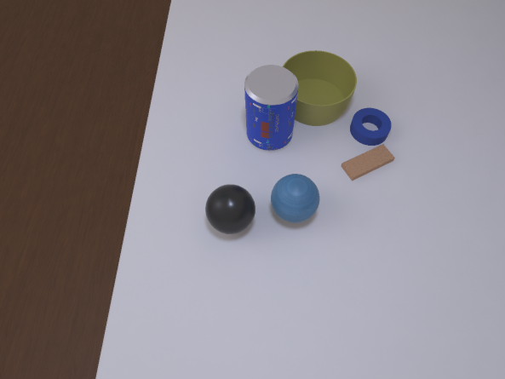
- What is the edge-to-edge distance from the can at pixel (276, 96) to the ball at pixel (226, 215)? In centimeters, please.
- Approximately 9.4 centimetres
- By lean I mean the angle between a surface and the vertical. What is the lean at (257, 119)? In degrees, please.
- Approximately 0°
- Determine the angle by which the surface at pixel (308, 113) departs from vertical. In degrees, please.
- Approximately 5°
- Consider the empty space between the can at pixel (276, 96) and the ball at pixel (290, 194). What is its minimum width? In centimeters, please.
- Approximately 7.1 centimetres
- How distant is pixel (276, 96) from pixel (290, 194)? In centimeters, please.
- Approximately 13.2 centimetres
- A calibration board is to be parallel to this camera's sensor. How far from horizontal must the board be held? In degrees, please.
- Approximately 31°
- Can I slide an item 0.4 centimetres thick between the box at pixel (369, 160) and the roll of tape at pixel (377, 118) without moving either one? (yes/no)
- Yes
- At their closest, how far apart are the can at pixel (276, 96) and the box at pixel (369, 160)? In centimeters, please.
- Approximately 8.9 centimetres
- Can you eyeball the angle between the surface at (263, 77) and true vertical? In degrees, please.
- Approximately 90°
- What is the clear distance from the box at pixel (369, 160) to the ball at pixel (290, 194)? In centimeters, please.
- Approximately 7.2 centimetres
